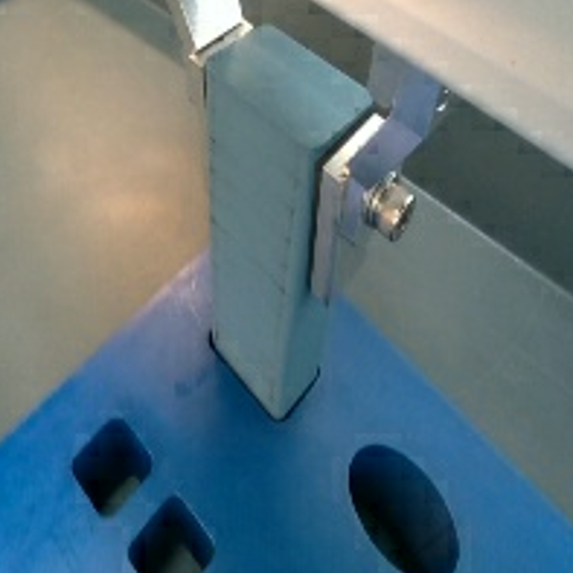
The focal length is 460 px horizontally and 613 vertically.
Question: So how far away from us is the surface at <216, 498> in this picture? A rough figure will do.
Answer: 161 millimeters.

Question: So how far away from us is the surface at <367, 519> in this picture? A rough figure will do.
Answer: 214 millimeters.

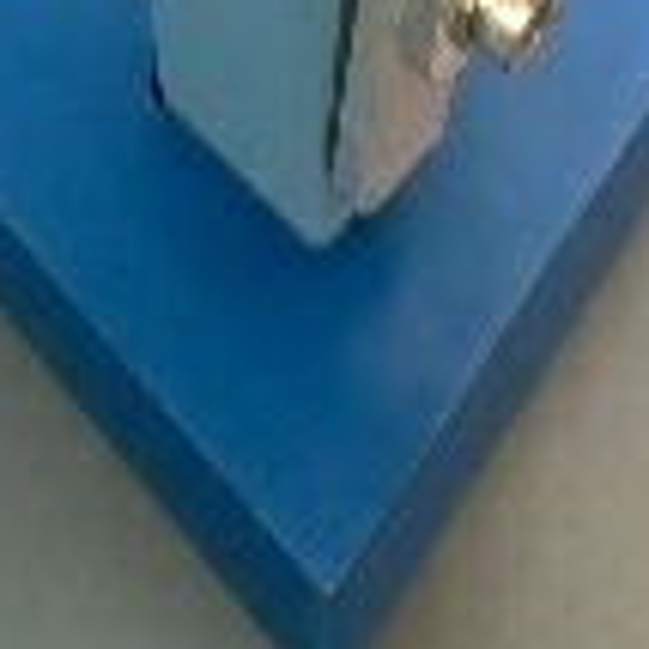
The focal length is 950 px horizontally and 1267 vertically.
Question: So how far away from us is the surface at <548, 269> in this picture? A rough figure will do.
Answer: 157 millimeters.

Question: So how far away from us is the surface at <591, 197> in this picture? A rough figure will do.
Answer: 159 millimeters.

